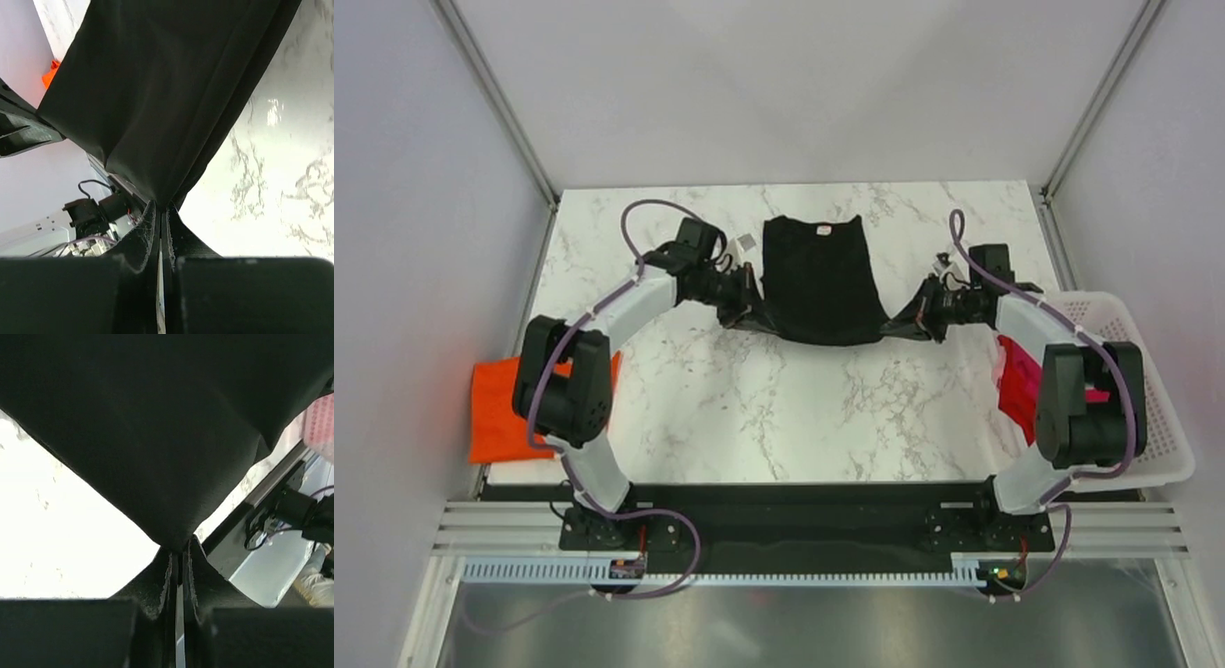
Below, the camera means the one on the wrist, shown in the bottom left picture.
depth to pixel x=251, y=399: 18.5 centimeters
how much farther pixel x=70, y=548 is than pixel x=49, y=476: 4.1 centimeters
depth reading for pixel x=217, y=374: 18.1 centimeters
proximity winner pixel x=281, y=526 vs pixel x=219, y=342: pixel x=219, y=342
pixel x=332, y=388 camera distance: 23.6 centimeters
